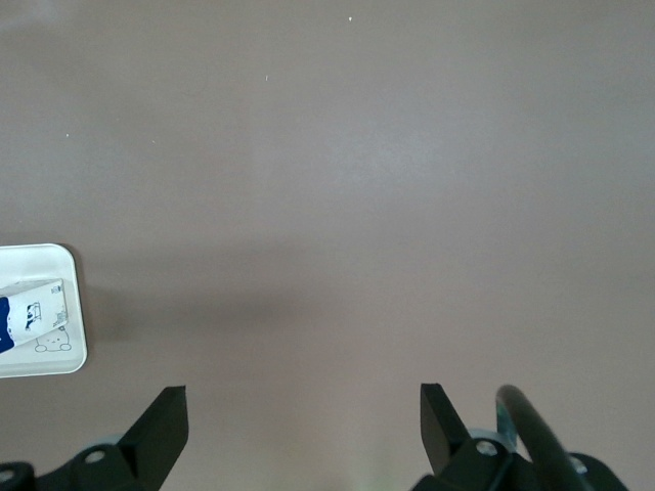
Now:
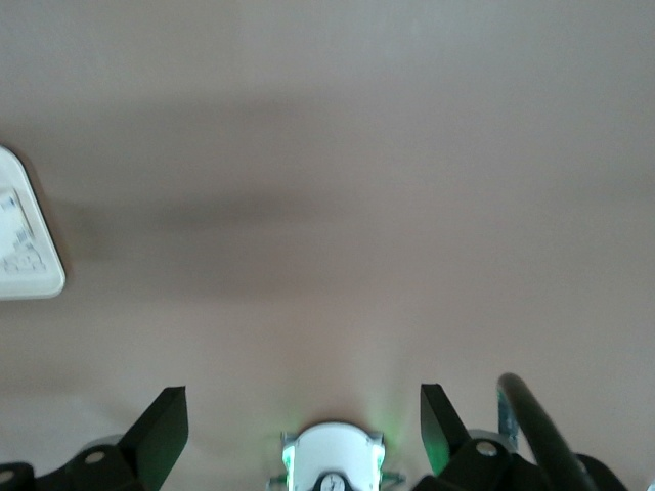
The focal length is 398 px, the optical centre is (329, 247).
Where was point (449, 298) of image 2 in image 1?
[419, 371]
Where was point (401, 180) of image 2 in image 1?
[370, 270]
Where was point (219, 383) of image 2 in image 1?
[211, 465]
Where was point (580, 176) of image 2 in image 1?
[508, 264]
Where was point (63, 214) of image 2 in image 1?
[97, 300]
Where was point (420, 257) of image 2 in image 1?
[390, 334]
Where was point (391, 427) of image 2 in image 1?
out of view
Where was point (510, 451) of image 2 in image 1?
on the gripper
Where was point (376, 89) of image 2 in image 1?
[347, 203]
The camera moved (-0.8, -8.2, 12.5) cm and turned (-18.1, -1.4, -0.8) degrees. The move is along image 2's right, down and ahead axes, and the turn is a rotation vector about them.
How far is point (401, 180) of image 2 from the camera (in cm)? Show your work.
Same point in image 1: (370, 270)
Lens distortion: small
With the camera's turn undone = (370, 270) rotated by (18.1, 1.4, 0.8) degrees = (382, 142)
Shift in y = 142 - 180 = -38 px
Pixels from centre = 142 - 247 = -105 px
Depth = (focal length * move down - pixels from centre * move ahead) / shift = (398 * (-8.2) - (-105) * 12.5) / (-38) = (-3263.6 - (-1312.5)) / (-38) = -1951.1 / (-38) = 51.3 cm
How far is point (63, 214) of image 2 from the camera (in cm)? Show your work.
Same point in image 1: (97, 300)
Lens distortion: small
With the camera's turn undone = (97, 300) rotated by (18.1, 1.4, 0.8) degrees = (108, 170)
Shift in x = 108 - 63 = 45 px
Pixels from centre = 108 - 329 = -221 px
Depth = (focal length * move right - pixels from centre * move ahead) / shift = (398 * (-0.8) - (-221) * 12.5) / 45 = (-318.4 - (-2762.5)) / 45 = 2444.1 / 45 = 54.3 cm
